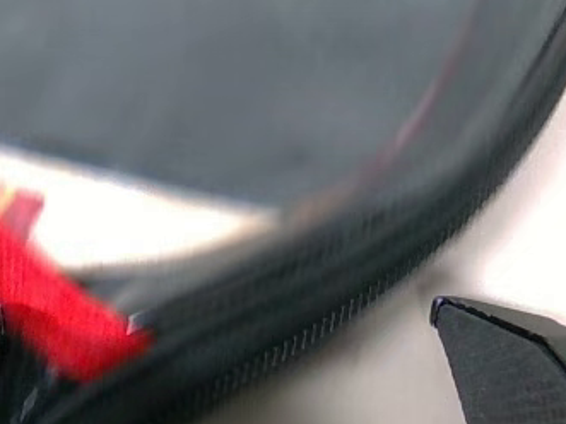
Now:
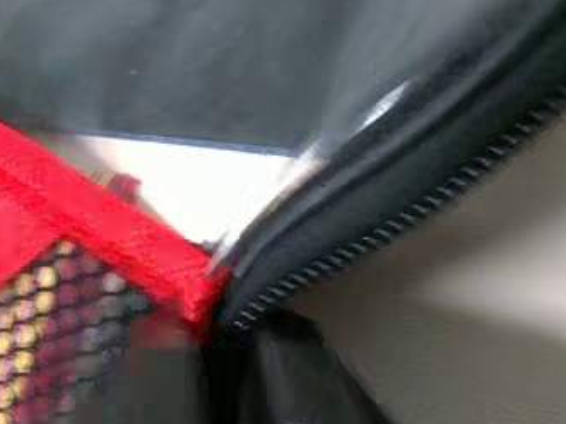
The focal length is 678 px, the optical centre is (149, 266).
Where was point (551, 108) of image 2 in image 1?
on the gripper
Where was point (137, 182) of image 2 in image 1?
moved
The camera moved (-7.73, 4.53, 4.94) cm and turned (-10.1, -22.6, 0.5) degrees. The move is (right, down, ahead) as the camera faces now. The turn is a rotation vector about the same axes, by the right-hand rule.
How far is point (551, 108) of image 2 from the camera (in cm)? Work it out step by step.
Same point in image 1: it moves with the camera, so can't triangulate
Estimated depth ≈ 6.8 cm
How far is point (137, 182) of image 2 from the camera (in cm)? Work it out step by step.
Same point in image 1: it moved, so can't triangulate
Estimated depth ≈ 11.0 cm
